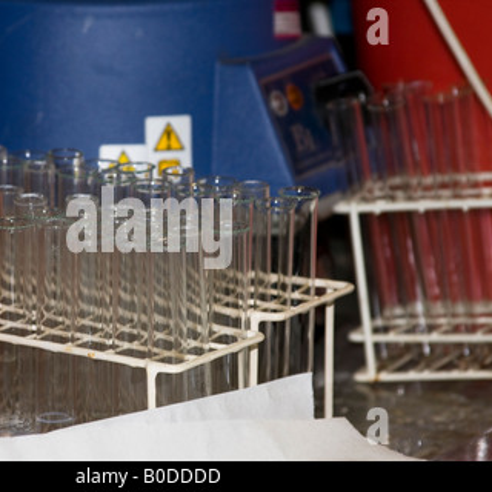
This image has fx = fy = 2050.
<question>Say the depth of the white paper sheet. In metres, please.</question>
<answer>1.07</answer>
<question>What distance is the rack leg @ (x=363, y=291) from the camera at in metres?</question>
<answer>1.45</answer>
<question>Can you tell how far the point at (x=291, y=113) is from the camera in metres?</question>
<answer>1.50</answer>
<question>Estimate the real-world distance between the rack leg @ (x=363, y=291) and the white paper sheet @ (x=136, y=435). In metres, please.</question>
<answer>0.42</answer>
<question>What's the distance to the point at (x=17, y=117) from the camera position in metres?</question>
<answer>1.45</answer>
